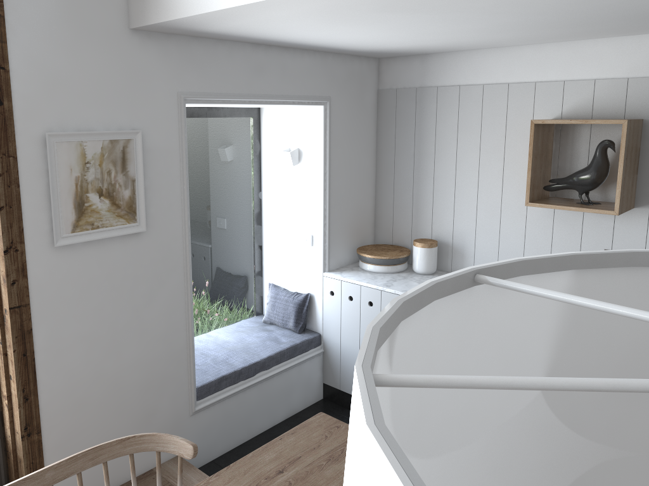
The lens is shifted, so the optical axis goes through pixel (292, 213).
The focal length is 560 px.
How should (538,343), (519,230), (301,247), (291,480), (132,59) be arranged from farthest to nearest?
(301,247), (519,230), (132,59), (291,480), (538,343)

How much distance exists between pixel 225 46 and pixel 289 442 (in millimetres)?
1961

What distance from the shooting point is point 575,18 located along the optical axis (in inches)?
90.4

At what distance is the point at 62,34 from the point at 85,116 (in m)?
0.34

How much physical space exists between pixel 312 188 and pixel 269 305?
0.88m

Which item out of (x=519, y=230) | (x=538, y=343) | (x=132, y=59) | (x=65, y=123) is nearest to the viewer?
(x=538, y=343)

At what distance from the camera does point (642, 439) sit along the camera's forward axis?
1.32ft

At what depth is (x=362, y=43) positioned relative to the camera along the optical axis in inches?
120

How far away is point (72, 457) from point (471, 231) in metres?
2.66

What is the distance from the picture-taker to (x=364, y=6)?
2.01 metres

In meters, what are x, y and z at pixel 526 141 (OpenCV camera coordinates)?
(1.35, -0.41, 3.21)

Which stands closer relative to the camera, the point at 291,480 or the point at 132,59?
the point at 291,480

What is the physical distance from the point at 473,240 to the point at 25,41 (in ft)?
8.84

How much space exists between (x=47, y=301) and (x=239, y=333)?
62.6 inches

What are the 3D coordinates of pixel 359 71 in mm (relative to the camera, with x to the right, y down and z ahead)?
(438, -934, 3697)

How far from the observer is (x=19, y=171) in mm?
2215

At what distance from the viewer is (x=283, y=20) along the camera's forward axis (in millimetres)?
2290

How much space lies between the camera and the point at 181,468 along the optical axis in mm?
1679

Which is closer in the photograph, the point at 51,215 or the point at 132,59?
the point at 51,215

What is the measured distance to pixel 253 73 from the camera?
3037 mm

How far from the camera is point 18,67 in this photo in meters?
2.17

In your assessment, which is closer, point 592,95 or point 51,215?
point 51,215

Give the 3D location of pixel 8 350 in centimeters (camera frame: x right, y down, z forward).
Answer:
(-117, 57, 231)
